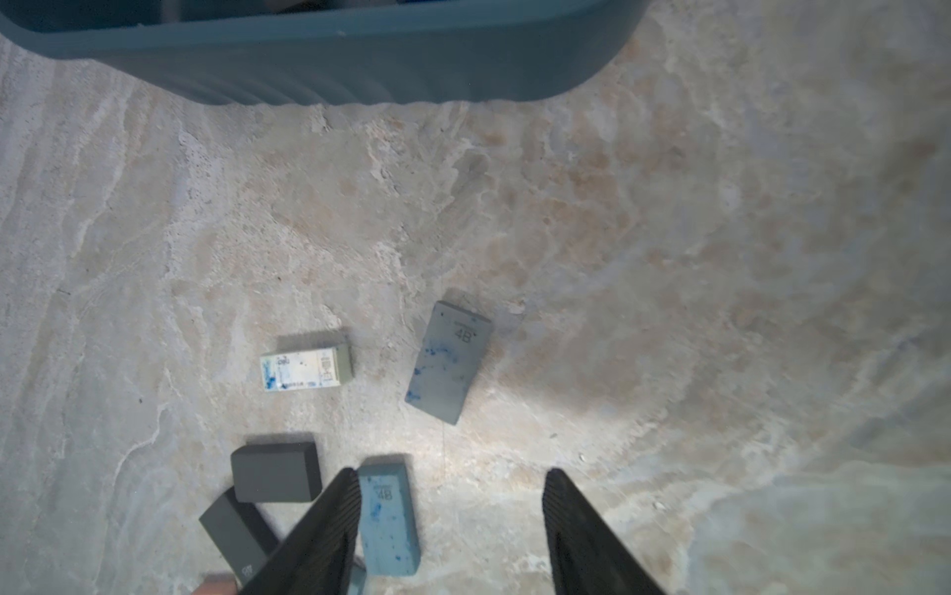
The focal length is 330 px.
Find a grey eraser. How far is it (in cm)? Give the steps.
Location: (447, 363)
Opposite edges: (431, 415), (466, 309)
Span in pixels = √((466 - 431)² + (415 - 309)²) = 112 px
Actual span ≈ 4.5 cm
Distance = focal length · actual span / span in pixels = 330 · 4.5 / 112 = 13.3 cm
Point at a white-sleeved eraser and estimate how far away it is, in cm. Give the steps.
Location: (306, 368)
Opposite edges: (261, 376), (351, 362)
Span in pixels = √((351 - 261)² + (376 - 362)²) = 91 px
Actual span ≈ 4.4 cm
Distance = focal length · actual span / span in pixels = 330 · 4.4 / 91 = 16.0 cm
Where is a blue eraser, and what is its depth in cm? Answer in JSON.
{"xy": [388, 517], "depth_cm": 15.1}
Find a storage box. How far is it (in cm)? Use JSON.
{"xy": [360, 67], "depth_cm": 10.5}
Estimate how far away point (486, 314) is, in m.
0.146
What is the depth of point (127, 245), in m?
0.190
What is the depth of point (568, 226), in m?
0.136
